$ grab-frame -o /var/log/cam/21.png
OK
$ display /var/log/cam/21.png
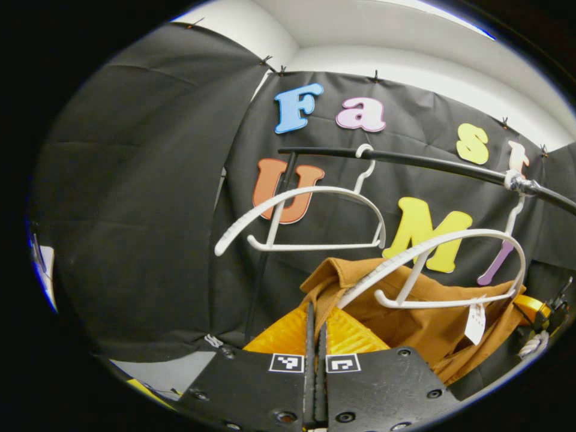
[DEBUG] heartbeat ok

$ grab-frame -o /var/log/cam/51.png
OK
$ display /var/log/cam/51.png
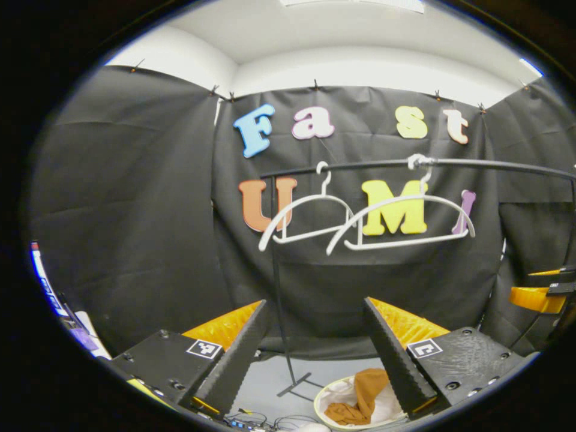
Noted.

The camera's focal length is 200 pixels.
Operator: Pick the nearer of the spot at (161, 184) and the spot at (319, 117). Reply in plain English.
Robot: That would be the spot at (161, 184).
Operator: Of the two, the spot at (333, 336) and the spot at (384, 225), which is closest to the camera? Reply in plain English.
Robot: It's the spot at (384, 225).
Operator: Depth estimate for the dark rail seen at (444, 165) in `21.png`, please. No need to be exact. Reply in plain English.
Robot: 16 cm or so.
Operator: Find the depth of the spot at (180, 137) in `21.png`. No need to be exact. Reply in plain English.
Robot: 60 cm from the camera.
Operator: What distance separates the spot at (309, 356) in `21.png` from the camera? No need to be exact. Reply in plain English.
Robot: It's 7 cm away.
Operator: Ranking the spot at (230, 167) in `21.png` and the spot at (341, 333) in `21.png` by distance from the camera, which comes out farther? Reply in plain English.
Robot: The spot at (230, 167) in `21.png` is deeper.
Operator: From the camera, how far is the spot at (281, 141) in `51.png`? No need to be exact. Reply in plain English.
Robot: Depth: 88 cm.
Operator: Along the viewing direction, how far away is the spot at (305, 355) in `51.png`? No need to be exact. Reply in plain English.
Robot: Its depth is about 95 cm.
